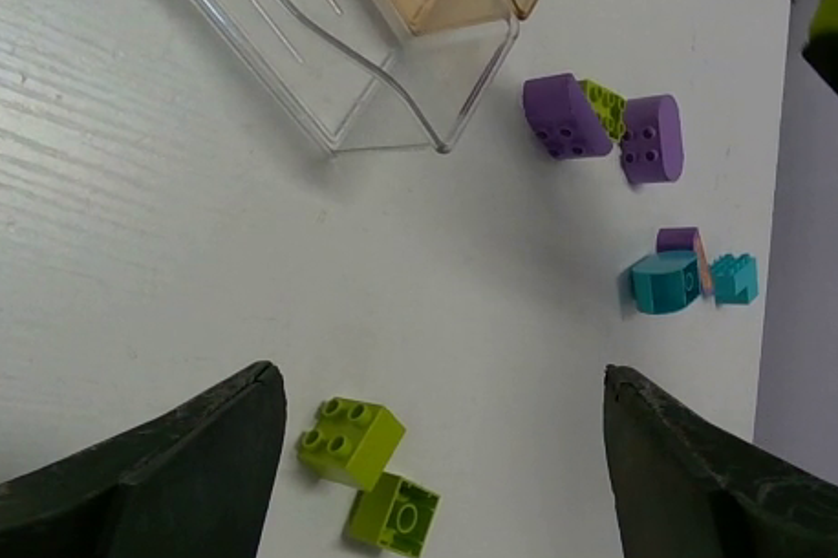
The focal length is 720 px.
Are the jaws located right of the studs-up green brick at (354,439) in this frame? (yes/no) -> yes
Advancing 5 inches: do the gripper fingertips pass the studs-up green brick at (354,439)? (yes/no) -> yes
